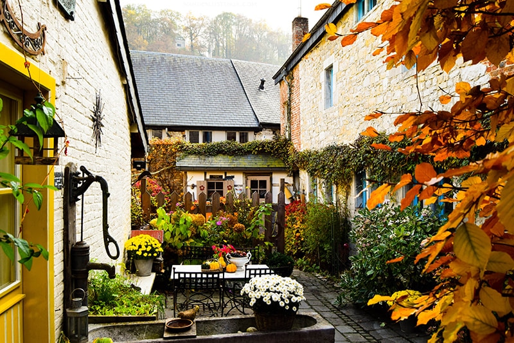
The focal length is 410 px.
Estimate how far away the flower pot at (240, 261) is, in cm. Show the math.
Edge pixels: (225, 257), (251, 257)
Real size ≈ 37.3 cm
Apparent size = 251 − 225 = 26 px
Depth = focal length × real size / apparent size = 410 × 37.3 / 26 = 588.2 cm
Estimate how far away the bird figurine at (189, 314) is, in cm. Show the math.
Edge pixels: (177, 316), (199, 308)
Real size ≈ 22.3 cm
Apparent size = √((199 − 177)² + (316 − 308)²) = 23 px
Depth = focal length × real size / apparent size = 410 × 22.3 / 23 = 397.5 cm
